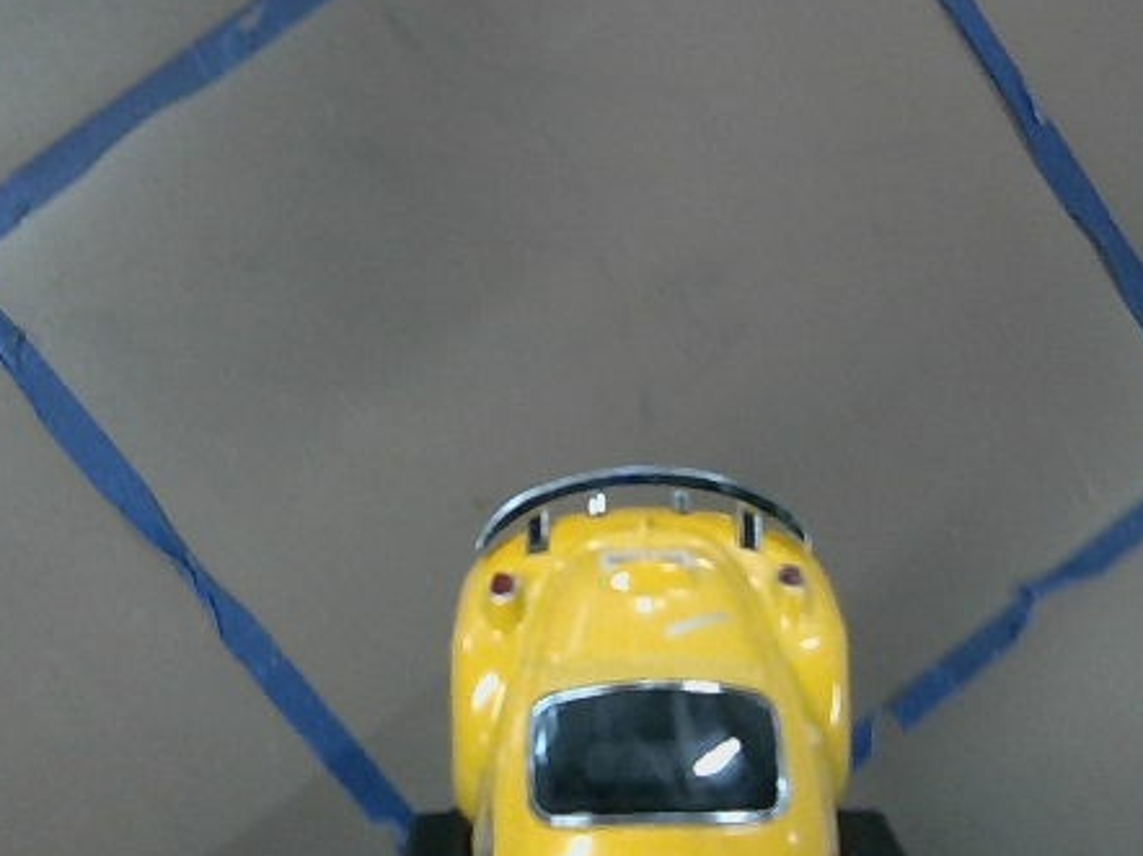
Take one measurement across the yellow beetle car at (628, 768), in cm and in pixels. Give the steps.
Actual size ≈ 4.9 cm
Endpoints: (453, 768), (846, 768)
Size in the image = 846 − 453 = 393 px
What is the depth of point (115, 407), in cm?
28.9
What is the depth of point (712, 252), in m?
0.303
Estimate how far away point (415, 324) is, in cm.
29.6
